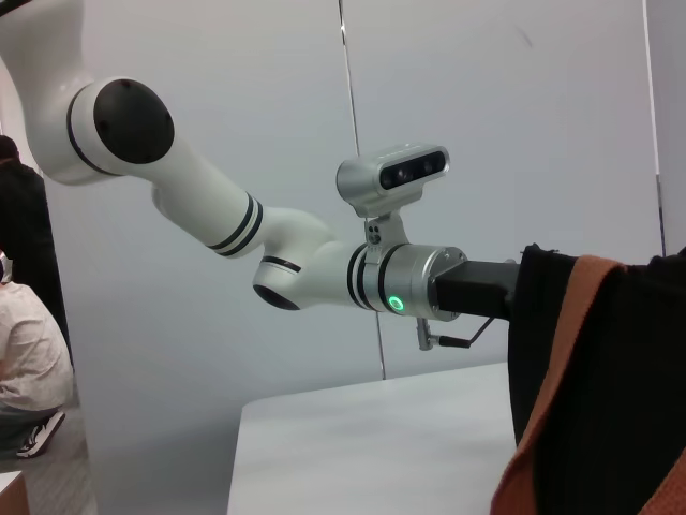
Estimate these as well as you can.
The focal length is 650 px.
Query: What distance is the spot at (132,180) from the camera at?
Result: I'd estimate 81.3 cm.
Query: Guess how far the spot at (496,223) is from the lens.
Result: Approximately 89.0 cm.
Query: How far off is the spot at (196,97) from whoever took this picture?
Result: Roughly 82.2 cm from the viewpoint.
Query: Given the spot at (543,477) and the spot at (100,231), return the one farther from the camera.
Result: That would be the spot at (100,231).
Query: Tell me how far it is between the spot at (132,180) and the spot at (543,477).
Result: Roughly 62.9 cm in a straight line.
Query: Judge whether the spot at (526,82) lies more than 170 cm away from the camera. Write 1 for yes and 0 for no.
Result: 0
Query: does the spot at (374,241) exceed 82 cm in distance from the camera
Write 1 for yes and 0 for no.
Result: 0
